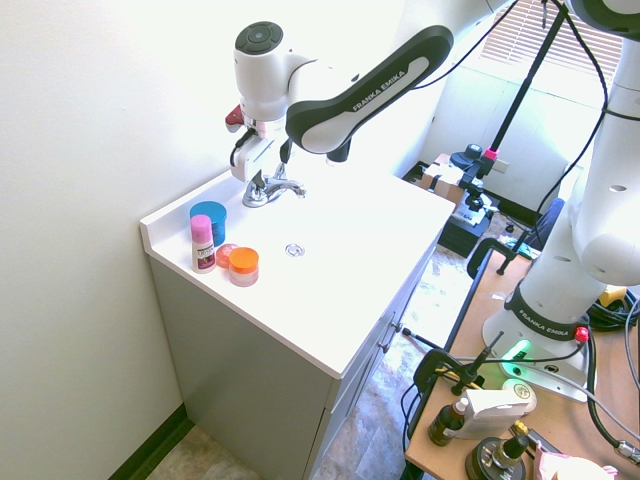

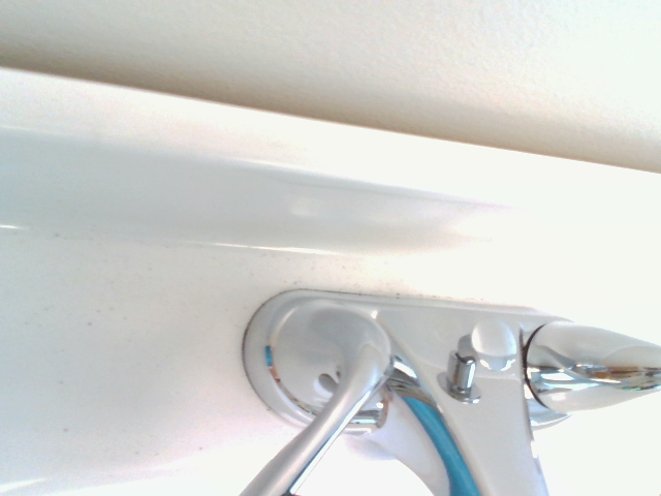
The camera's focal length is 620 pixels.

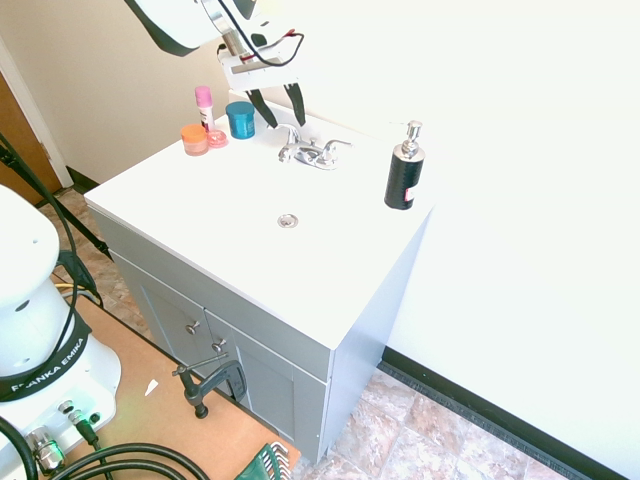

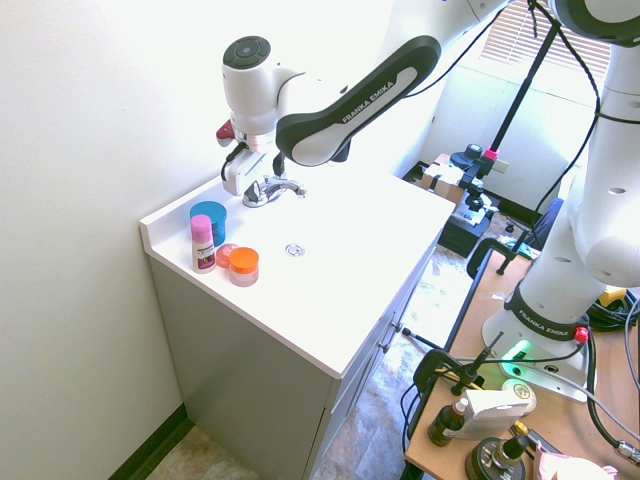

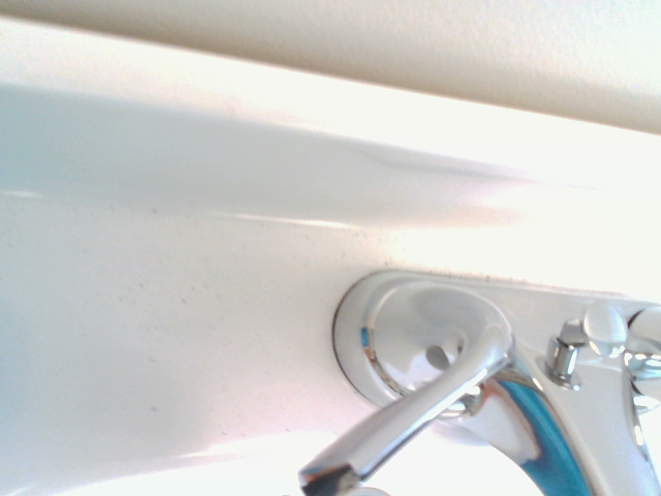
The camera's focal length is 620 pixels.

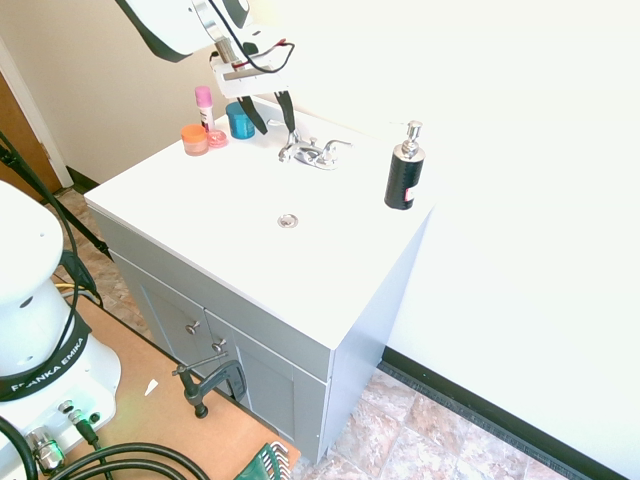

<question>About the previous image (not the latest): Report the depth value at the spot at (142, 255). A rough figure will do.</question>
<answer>about 0.18 m</answer>
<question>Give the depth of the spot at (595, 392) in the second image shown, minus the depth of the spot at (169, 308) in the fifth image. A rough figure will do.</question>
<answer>0.05 m</answer>
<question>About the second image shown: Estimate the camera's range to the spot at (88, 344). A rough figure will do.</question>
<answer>about 0.19 m</answer>
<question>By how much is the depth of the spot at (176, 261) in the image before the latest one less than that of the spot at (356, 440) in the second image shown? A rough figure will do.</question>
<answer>0.04 m</answer>
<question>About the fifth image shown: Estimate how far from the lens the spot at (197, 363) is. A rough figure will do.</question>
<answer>about 0.18 m</answer>
